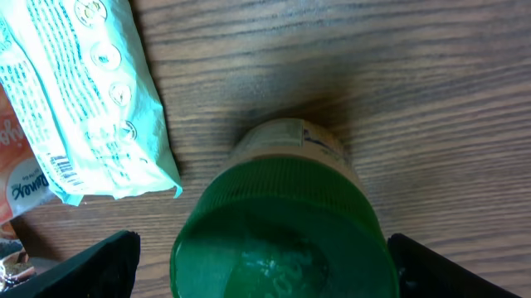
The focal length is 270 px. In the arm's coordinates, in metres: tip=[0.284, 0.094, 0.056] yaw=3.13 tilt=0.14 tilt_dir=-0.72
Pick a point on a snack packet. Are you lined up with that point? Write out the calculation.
Snack packet: at (76, 79)
Spot straight below the gripper: (262, 246)
Gap right in the image ≈ -0.092 m
Gap up in the image ≈ 0.053 m
Image right, in the arm's axes = (cos(yaw), sin(yaw)) = (cos(3.13), sin(3.13)) = (-1.000, 0.012)
Image up, in the arm's axes = (-sin(yaw), cos(yaw)) = (-0.012, -1.000)
Move = gap right × image right + gap up × image up = -0.092 × (-1.000, 0.012) + 0.053 × (-0.012, -1.000) = (0.091, -0.054) m
Goal = tip + move = (0.284, 0.094) + (0.091, -0.054) = (0.375, 0.040) m
Distance to move = √(0.091² + (-0.054)²) = 0.106 m
Lined up (within 0.02 m)? 0.106 ≥ 0.02, so no
